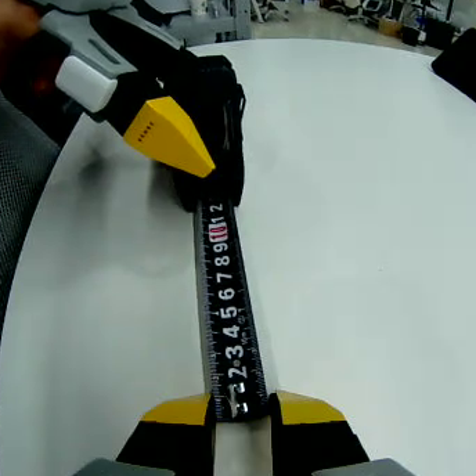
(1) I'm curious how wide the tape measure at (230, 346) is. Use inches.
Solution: 0.9 inches.
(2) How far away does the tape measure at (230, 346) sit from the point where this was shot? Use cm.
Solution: 12.7 centimeters.
